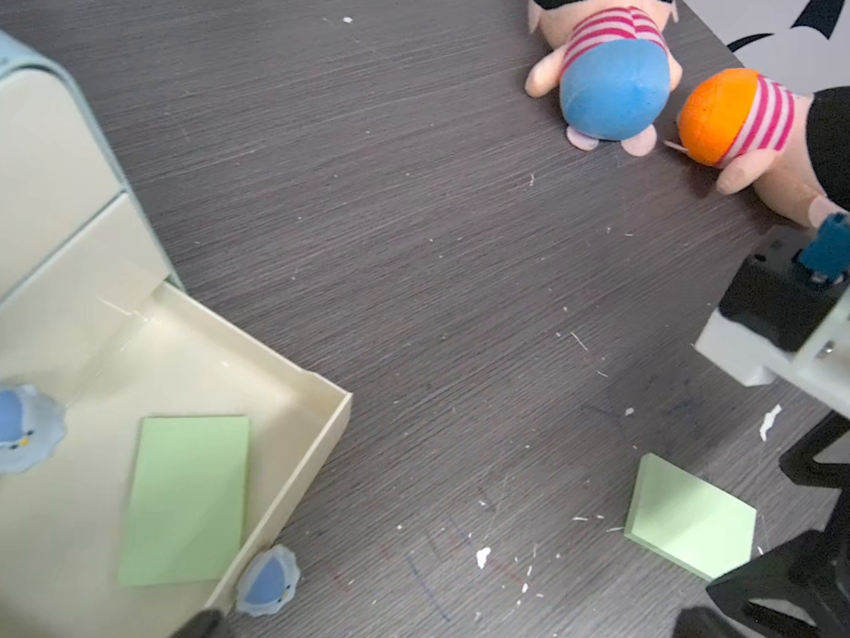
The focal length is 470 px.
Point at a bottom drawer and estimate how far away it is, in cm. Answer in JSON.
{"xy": [5, 627], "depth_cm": 21.2}
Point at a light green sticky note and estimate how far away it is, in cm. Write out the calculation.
Location: (688, 519)
Edges: (669, 559), (708, 483)
Size in the image = sqrt((708 - 669)**2 + (559 - 483)**2) = 85 px
Actual size ~ 5.5 cm
Distance = focal length * actual size / size in the image = 470 * 5.5 / 85 = 30.4 cm
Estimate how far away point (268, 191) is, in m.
0.331
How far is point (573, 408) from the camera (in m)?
0.316
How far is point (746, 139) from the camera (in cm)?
38.9
